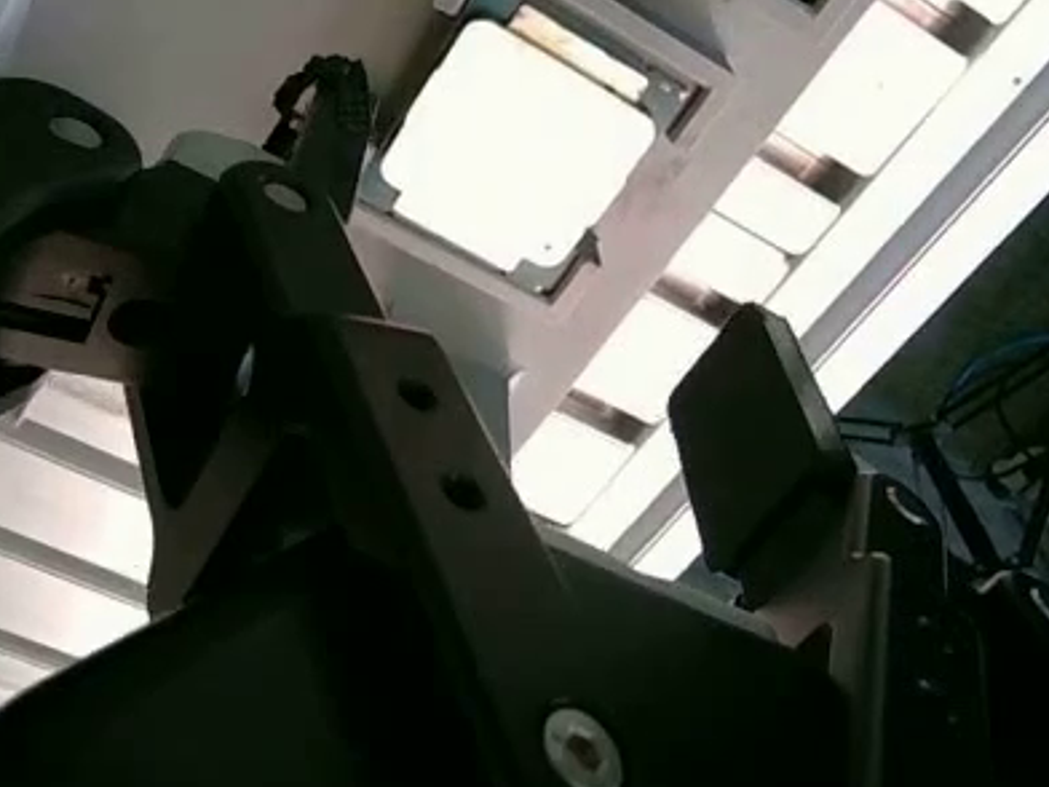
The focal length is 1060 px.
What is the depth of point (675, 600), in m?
0.092
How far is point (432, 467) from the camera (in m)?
0.082
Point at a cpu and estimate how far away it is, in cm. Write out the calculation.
Location: (517, 148)
Opposite edges: (415, 99), (603, 212)
Size in pixels = √((603 - 415)² + (212 - 99)²) = 219 px
True size ≈ 4.3 cm
Distance from the camera = focal length × true size / size in pixels = 1060 × 4.3 / 219 = 20.8 cm
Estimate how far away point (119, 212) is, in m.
0.105
